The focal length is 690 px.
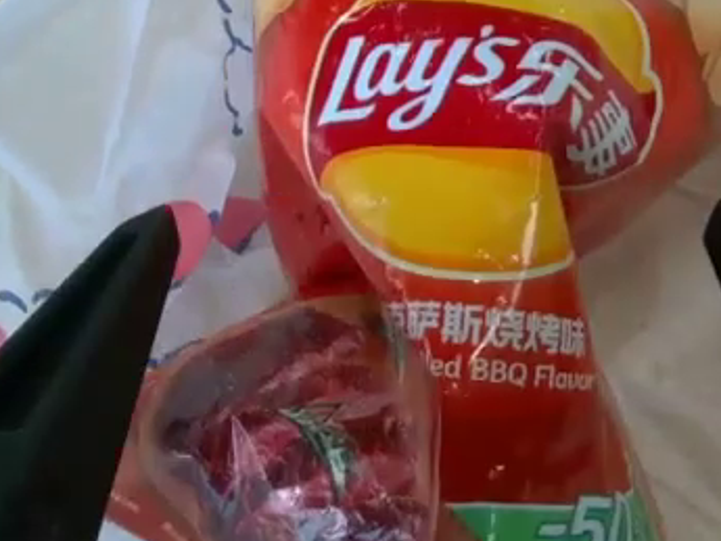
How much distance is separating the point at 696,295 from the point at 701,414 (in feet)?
0.118

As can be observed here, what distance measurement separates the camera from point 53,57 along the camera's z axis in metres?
0.166

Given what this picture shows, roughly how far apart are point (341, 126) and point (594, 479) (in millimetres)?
73

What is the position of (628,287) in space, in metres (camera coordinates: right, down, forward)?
(0.081, 0.005, 0.201)

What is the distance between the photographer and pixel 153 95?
7.16 inches

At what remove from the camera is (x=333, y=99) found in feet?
0.393

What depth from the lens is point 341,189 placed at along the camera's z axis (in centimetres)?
11.6

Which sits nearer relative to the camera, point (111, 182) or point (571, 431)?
point (571, 431)

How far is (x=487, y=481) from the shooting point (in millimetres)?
108

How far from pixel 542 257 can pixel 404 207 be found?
0.077 feet

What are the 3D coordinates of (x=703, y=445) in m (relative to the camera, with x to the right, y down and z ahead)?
(0.089, 0.046, 0.172)

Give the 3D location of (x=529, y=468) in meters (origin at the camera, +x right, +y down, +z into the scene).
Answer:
(0.027, 0.032, 0.108)

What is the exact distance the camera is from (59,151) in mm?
169

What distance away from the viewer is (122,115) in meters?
0.178

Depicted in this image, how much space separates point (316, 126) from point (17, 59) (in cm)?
8.6

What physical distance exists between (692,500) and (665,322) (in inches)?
1.96

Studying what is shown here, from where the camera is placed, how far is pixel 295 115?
0.123 m

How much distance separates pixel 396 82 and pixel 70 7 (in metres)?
0.097

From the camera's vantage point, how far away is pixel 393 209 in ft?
0.366
